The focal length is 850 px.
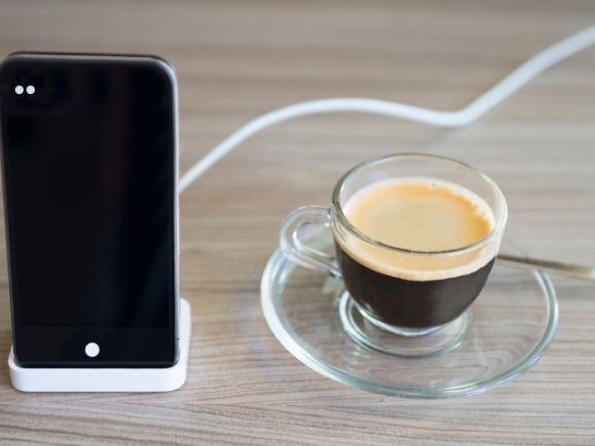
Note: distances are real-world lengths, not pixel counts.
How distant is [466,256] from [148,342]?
18 cm

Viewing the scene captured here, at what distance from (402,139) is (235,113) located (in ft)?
0.48

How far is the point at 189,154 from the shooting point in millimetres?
684

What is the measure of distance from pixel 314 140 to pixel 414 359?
0.90ft

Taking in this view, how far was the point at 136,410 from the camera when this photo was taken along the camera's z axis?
0.44 meters

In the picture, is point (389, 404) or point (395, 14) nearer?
point (389, 404)

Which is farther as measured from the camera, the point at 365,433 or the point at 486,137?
the point at 486,137

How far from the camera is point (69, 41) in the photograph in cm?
84

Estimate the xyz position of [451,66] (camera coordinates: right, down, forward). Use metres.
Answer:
(0.15, -0.15, 0.83)

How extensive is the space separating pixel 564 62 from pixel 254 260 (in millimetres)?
436

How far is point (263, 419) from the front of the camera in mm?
444

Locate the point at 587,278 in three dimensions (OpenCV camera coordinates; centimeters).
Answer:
(18, 3, 53)

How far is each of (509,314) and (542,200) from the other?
0.49 feet

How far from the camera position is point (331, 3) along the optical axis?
93cm

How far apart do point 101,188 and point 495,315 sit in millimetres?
255

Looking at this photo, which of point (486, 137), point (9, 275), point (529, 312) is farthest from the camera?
point (486, 137)

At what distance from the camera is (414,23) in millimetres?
903

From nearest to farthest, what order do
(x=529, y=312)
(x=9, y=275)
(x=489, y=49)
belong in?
(x=9, y=275) → (x=529, y=312) → (x=489, y=49)

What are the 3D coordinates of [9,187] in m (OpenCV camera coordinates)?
(-0.14, -0.02, 0.42)

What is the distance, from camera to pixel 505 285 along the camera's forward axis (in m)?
0.55

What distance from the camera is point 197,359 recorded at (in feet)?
1.59

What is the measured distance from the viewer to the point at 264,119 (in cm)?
69

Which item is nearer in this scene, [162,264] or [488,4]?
[162,264]
